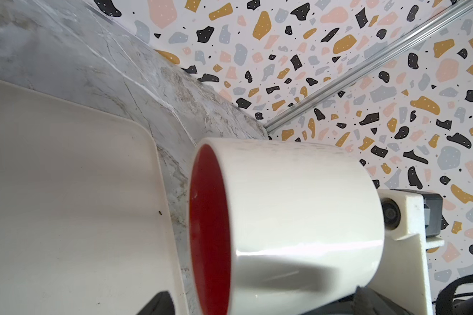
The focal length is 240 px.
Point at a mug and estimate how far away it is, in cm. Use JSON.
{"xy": [288, 231], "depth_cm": 8.9}
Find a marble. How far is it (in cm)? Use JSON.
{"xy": [62, 51], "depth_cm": 30.7}
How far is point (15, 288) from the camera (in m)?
0.191
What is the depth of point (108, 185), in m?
0.287
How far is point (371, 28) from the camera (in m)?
0.640
